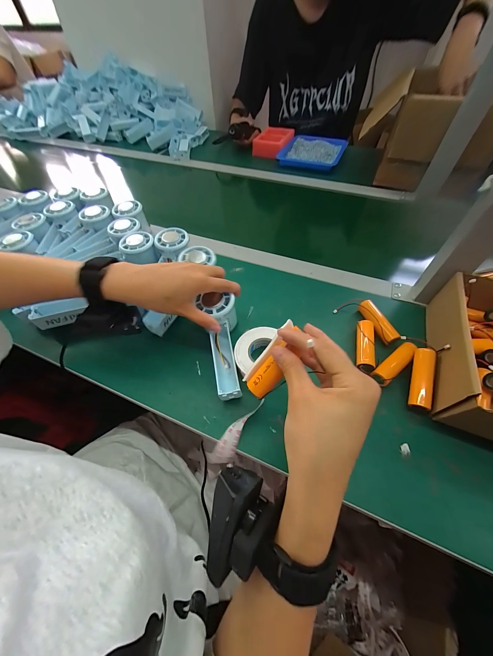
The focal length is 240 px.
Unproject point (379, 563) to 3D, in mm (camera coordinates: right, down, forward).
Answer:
(326, 578, 581)

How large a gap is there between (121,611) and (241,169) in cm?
83.0

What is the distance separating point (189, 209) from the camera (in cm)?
119.2

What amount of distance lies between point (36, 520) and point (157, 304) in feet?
0.64

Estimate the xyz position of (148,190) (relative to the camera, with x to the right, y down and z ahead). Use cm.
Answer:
(-48.3, -67.7, 116.2)

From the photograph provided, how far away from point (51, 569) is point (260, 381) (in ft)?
0.59

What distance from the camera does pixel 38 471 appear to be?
0.566 feet

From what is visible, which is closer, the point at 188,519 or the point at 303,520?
the point at 303,520

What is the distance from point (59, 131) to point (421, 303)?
134.0cm

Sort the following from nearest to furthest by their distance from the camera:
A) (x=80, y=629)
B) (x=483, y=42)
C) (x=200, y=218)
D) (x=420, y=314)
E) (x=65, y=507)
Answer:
(x=80, y=629) → (x=65, y=507) → (x=420, y=314) → (x=483, y=42) → (x=200, y=218)

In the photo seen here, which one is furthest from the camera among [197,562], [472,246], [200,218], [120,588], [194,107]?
[200,218]

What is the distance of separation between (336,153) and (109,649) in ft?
3.22

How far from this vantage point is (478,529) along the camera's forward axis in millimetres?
220

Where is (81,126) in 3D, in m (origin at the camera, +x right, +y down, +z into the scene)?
(-0.579, -0.711, 0.832)

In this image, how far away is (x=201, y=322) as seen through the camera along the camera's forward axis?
0.957 ft

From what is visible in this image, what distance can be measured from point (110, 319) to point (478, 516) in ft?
1.38

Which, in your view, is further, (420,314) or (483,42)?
(483,42)

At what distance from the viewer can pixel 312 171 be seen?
653mm

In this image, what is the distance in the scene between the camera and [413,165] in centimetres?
54.3

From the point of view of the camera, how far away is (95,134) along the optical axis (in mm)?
832

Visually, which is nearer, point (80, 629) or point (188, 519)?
point (80, 629)

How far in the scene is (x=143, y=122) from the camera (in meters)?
0.82

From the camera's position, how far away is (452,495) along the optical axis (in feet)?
0.78
